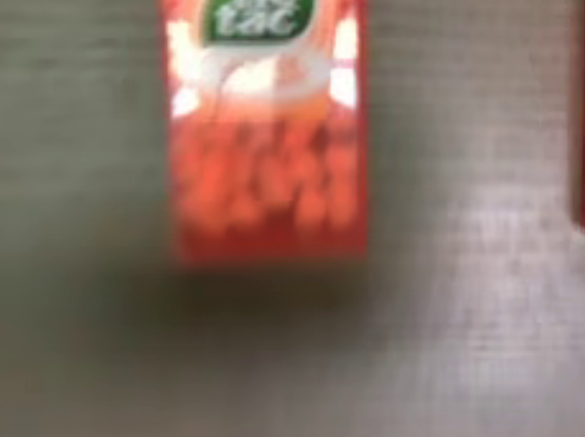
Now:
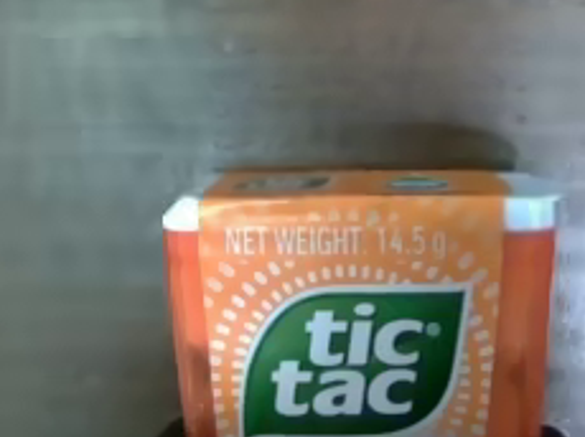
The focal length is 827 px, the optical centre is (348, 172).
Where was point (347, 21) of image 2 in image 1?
out of view
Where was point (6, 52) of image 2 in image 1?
out of view
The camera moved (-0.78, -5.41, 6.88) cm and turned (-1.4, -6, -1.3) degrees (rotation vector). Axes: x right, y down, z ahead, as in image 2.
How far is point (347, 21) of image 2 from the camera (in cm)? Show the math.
Match in image 1: out of view, so can't triangulate
Depth ~ 9.3 cm
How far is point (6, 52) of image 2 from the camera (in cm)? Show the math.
Match in image 1: out of view, so can't triangulate
Depth ~ 9.3 cm
